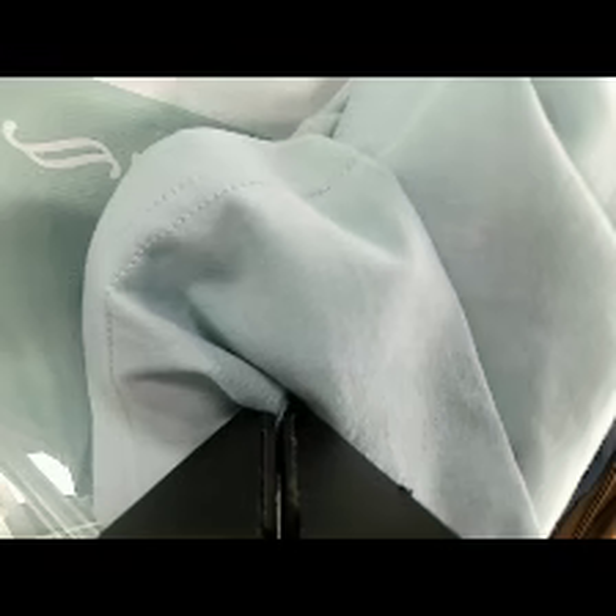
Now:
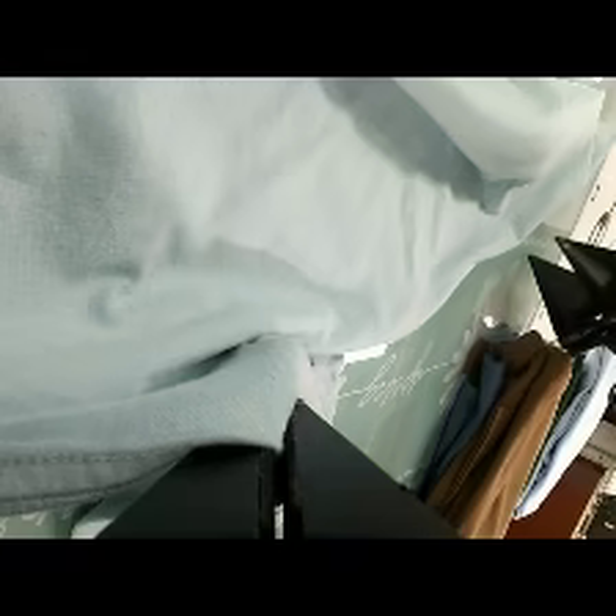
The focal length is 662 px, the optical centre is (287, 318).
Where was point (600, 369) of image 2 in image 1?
out of view
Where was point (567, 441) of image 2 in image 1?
out of view
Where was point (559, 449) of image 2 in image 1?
out of view
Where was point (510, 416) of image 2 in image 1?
out of view
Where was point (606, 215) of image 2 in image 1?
out of view
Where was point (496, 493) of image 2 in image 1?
out of view
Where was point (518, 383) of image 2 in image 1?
out of view
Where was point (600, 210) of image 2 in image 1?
out of view
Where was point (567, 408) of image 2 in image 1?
out of view
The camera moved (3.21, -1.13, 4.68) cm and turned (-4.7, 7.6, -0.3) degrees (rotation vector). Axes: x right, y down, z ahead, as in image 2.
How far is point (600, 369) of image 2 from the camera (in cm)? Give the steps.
Match in image 1: out of view, so can't triangulate
Depth ~ 98.0 cm
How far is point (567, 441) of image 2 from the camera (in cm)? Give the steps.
Match in image 1: out of view, so can't triangulate
Depth ~ 103.0 cm
